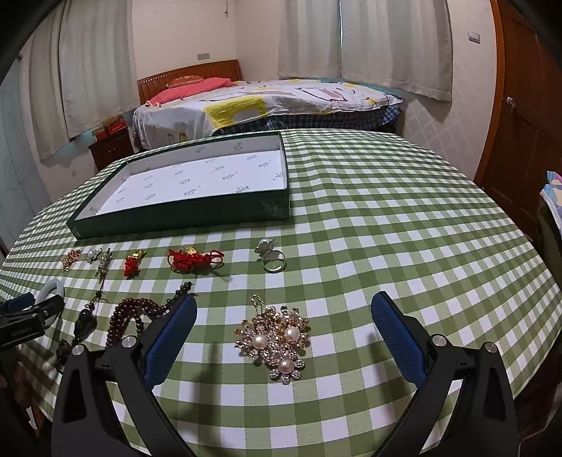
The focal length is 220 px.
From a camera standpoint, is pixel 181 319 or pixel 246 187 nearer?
pixel 181 319

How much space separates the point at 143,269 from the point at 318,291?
16.4 cm

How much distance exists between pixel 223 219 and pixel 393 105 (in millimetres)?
1526

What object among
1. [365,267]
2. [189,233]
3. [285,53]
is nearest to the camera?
[365,267]

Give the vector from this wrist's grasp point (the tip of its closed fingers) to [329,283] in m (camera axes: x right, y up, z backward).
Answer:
(0.033, 0.000, -0.030)

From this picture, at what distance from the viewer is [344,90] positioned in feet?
3.460

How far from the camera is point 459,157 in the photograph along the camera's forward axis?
1.102m

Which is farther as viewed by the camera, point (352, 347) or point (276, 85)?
point (276, 85)

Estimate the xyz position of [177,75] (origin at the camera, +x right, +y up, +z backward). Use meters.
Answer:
(-1.261, 1.897, -1.791)

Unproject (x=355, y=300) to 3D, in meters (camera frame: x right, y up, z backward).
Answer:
(0.052, -0.047, -0.145)

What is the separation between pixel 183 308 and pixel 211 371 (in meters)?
0.052

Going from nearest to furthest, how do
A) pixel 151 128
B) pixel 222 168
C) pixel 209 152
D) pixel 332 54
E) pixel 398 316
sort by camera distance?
pixel 398 316 < pixel 222 168 < pixel 209 152 < pixel 151 128 < pixel 332 54

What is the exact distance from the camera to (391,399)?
3.49 inches

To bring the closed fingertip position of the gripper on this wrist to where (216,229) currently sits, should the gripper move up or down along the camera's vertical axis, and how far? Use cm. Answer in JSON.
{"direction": "up", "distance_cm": 4.3}

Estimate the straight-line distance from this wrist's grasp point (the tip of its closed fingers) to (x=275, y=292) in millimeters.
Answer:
28

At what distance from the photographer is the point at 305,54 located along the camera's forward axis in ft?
4.732

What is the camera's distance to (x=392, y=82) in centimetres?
110.2

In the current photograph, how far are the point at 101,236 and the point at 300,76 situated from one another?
2.130 metres

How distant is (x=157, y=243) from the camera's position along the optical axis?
20.1 centimetres

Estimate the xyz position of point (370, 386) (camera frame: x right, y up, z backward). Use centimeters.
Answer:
(5.1, -9.0, -9.8)

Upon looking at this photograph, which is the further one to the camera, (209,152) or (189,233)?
(209,152)

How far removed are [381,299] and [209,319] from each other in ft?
0.376

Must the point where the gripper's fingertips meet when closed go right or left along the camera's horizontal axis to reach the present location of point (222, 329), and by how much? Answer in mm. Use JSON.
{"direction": "left", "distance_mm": 43}

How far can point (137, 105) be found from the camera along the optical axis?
5.314 feet

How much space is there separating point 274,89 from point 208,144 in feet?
2.585

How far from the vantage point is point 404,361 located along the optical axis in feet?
0.229

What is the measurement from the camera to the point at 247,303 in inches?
5.89
